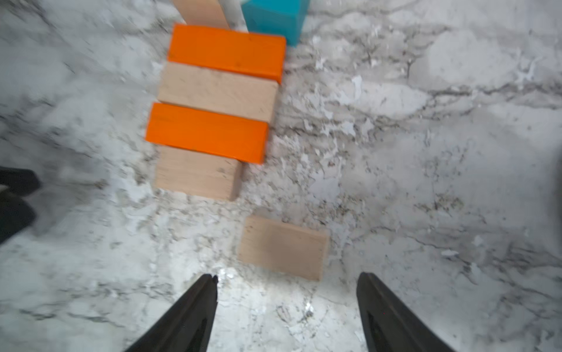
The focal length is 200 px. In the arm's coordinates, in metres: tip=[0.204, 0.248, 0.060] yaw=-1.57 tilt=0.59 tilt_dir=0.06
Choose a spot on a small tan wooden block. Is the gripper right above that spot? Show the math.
Small tan wooden block: at (282, 247)
Where the gripper would land: (284, 263)
Error right in the picture ≈ -0.001 m
Error up in the picture ≈ 0.010 m
Picture right, in the arm's axes = (cos(yaw), sin(yaw)) = (cos(-1.57), sin(-1.57)) = (0.001, -1.000)
Picture up, in the arm's axes = (-sin(yaw), cos(yaw)) = (1.000, 0.001)
Move = error right × picture right + error up × picture up = -0.001 × (0.001, -1.000) + 0.010 × (1.000, 0.001) = (0.010, 0.001) m
New position = tip + move = (0.204, 0.248) + (0.010, 0.001) = (0.214, 0.249) m
Length of the move = √(0.010² + 0.001²) = 0.010 m
Lined up (within 0.02 m)? 0.010 < 0.02, so yes
